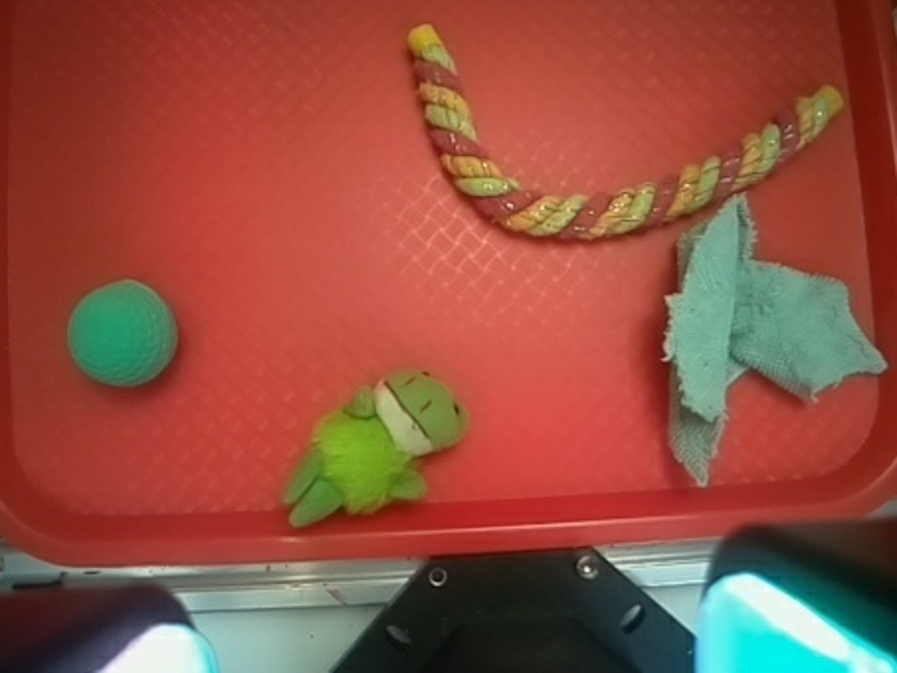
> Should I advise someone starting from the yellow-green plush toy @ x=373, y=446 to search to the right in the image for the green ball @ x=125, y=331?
no
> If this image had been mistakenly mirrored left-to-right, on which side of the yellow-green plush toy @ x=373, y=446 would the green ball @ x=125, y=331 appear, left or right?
right
